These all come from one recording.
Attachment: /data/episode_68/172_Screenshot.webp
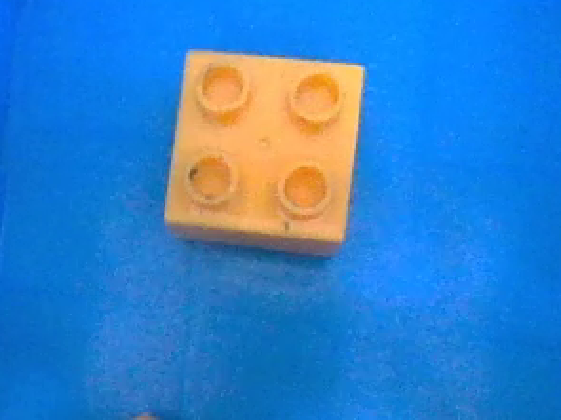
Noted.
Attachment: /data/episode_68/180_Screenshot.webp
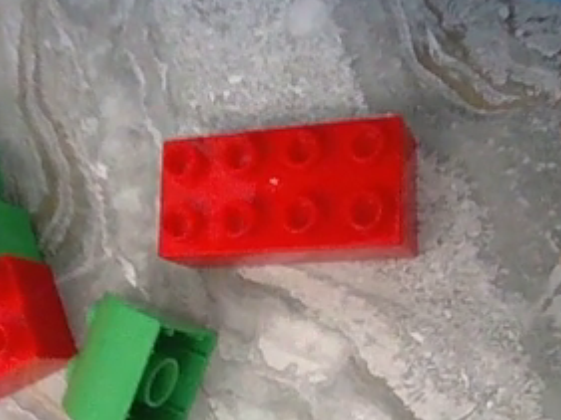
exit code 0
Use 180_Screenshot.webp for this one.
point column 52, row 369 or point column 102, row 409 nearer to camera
Should be point column 102, row 409.
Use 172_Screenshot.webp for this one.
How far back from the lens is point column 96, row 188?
The camera is 0.151 m from point column 96, row 188.
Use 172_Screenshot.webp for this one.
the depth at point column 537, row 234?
It's roughly 0.150 m from the lens.
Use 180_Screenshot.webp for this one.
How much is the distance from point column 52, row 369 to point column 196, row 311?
approx 0.045 m
